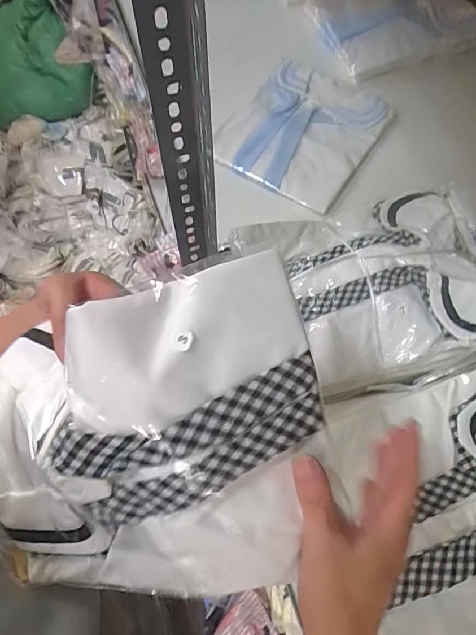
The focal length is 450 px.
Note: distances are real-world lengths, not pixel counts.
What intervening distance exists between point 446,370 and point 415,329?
0.064 m

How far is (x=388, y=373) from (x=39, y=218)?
2.422 metres

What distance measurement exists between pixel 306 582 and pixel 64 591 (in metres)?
0.193

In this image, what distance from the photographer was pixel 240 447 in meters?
0.261

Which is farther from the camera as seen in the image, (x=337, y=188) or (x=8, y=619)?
(x=337, y=188)

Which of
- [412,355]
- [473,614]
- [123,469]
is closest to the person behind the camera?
[123,469]

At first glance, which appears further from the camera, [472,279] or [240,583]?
[472,279]

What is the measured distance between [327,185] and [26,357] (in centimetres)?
55.0

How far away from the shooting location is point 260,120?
0.764 meters

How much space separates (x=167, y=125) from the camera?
0.402 metres

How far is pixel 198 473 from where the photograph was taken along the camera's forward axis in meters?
0.255

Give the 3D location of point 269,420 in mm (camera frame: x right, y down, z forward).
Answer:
(18, 62, 267)

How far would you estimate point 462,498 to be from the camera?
0.407 meters

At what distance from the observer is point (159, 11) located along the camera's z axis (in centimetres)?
31.8

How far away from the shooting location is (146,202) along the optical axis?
8.155ft

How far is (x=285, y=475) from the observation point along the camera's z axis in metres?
0.285

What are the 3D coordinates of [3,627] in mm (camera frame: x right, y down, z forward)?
(-140, 185, 265)

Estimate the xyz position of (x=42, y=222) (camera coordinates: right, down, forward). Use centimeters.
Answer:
(-105.9, -51.3, 241.6)

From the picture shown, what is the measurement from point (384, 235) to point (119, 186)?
2.357m

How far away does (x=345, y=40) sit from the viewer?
2.871ft

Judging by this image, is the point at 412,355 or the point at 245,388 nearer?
the point at 245,388

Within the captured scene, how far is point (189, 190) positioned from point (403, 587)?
0.431 metres

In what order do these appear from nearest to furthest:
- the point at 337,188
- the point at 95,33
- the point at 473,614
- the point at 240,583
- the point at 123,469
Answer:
the point at 123,469
the point at 240,583
the point at 473,614
the point at 337,188
the point at 95,33
